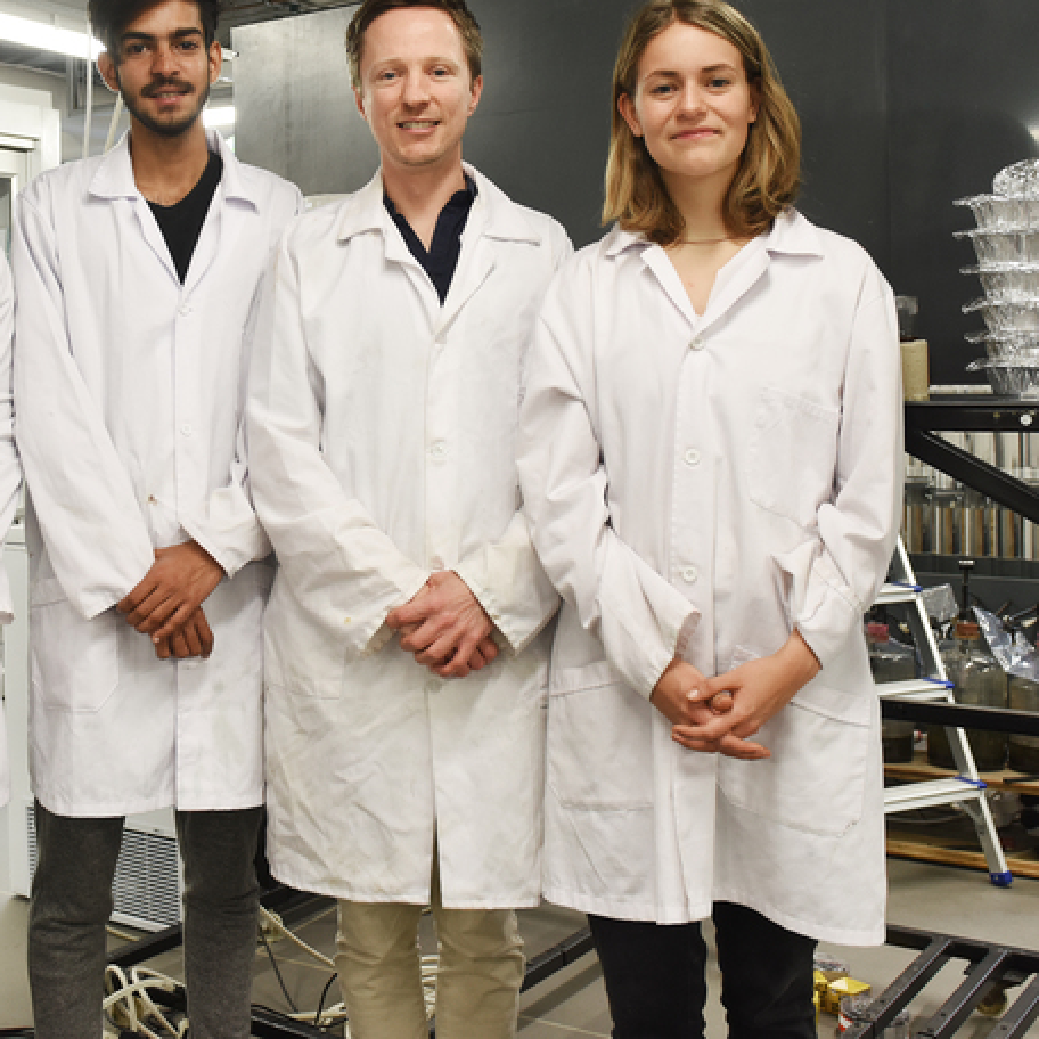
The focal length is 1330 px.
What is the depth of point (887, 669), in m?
3.562
